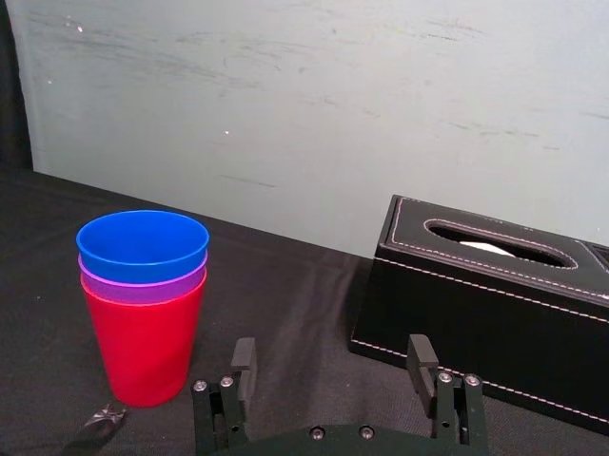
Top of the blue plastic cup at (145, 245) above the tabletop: 10.5 centimeters.
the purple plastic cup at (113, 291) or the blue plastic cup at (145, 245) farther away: The blue plastic cup.
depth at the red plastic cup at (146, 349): 19.4 centimeters.
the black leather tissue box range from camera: 23.9 centimeters.
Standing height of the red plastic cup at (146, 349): 8.0 centimeters.
